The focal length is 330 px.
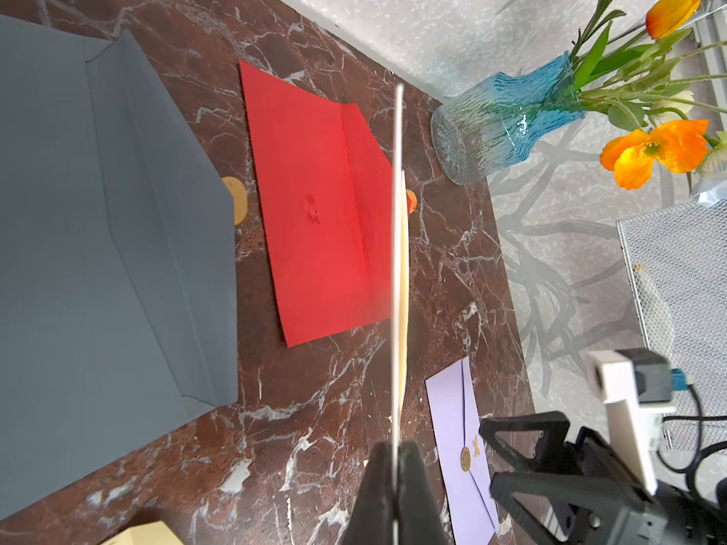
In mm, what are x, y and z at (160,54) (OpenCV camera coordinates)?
(-136, -139, 238)

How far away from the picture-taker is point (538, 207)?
66.6 cm

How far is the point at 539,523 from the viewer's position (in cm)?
21.2

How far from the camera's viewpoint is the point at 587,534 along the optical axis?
0.197 metres

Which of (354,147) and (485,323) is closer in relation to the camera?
(354,147)

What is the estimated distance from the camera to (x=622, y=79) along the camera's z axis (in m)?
0.358

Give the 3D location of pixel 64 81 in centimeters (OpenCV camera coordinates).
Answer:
(-16.3, -9.9, 19.8)

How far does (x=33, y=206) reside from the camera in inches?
7.10

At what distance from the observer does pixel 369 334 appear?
1.086 feet

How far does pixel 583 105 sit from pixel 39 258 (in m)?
0.544

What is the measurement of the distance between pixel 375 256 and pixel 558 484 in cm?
23.4

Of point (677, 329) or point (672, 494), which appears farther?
point (677, 329)

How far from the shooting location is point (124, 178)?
8.21 inches

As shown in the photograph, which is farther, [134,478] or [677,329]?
[677,329]

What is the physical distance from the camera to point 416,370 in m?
0.374

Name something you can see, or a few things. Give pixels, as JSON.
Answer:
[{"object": "white envelope", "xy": [399, 236]}]

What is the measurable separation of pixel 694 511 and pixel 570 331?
472 mm

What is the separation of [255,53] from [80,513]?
0.314m
